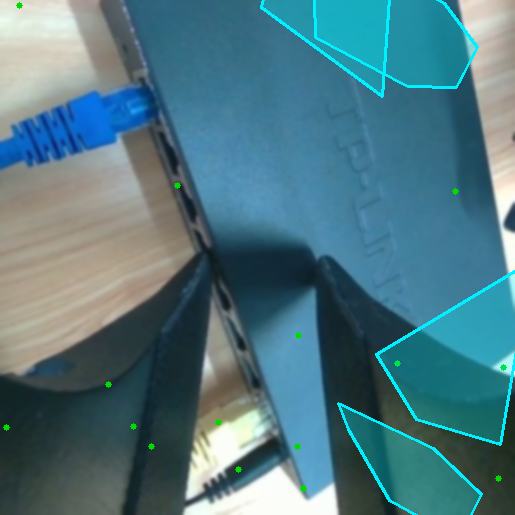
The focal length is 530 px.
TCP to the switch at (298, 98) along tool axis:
3.0 cm
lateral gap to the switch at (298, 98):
1.0 cm right
